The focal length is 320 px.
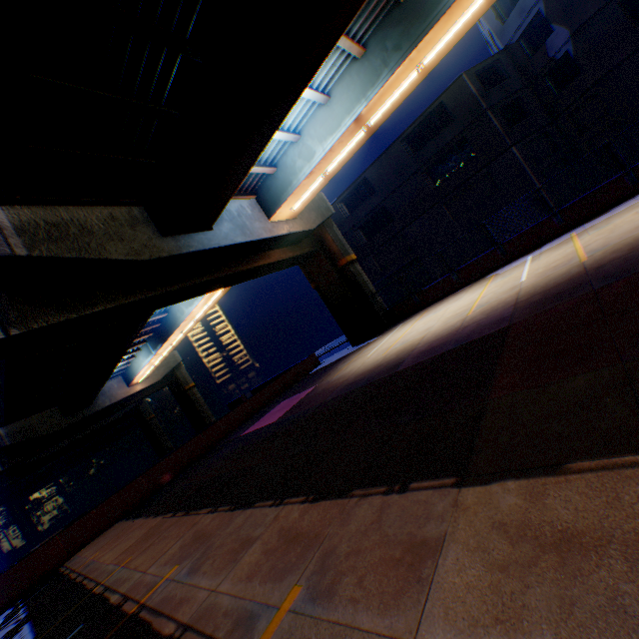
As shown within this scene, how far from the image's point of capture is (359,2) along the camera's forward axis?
7.07 metres

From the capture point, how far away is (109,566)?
7574 mm

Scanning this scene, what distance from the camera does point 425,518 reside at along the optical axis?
298 centimetres

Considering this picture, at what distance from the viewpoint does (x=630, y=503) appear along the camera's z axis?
2.04m

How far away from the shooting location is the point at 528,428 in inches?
129

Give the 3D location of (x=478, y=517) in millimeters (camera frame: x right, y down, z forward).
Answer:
(1313, 1634, 2635)

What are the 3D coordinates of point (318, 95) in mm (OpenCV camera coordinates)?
(-52, -7723, 11008)

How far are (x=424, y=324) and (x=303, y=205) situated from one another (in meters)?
8.23

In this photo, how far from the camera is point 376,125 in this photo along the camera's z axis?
12633 mm

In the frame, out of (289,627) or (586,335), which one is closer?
(289,627)

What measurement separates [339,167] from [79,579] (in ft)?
53.2

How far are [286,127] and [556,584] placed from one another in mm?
13720

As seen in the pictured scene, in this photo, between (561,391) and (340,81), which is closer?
(561,391)

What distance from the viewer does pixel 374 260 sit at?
98.3 ft

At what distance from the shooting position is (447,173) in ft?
81.1

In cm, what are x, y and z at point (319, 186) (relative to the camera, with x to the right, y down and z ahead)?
(-2, -613, 1470)

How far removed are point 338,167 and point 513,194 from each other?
15.2m

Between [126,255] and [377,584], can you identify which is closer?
[377,584]

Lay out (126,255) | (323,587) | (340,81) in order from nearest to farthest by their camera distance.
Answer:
(323,587) < (126,255) < (340,81)

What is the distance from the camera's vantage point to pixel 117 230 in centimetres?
988

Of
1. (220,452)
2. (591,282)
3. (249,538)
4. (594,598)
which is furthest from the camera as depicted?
(220,452)

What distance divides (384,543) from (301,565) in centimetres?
106

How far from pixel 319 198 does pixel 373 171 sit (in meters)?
10.7
